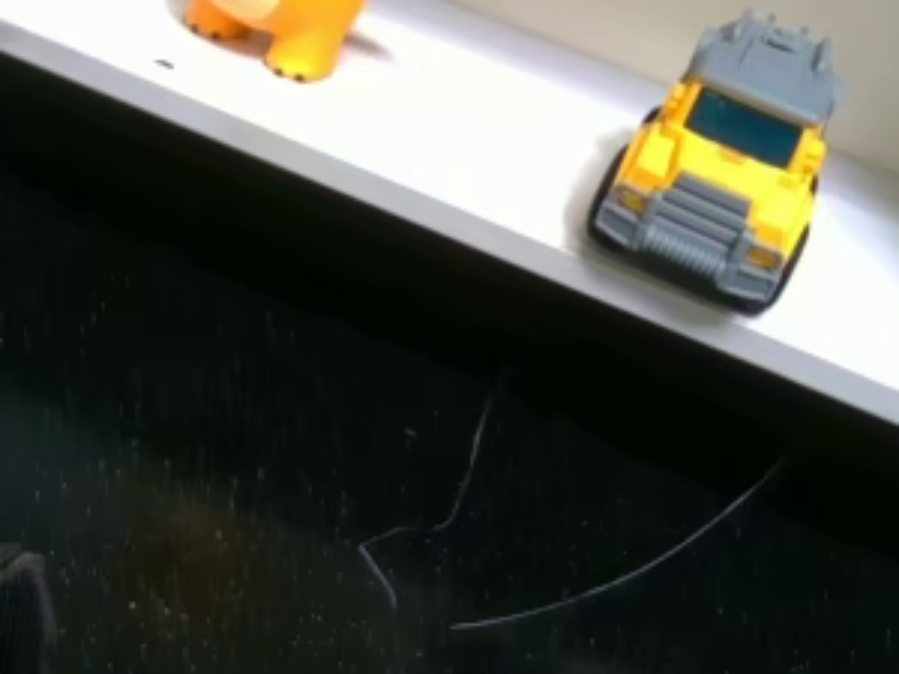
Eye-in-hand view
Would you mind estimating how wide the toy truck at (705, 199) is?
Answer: 0.054 meters
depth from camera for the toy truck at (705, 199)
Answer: 0.276 meters
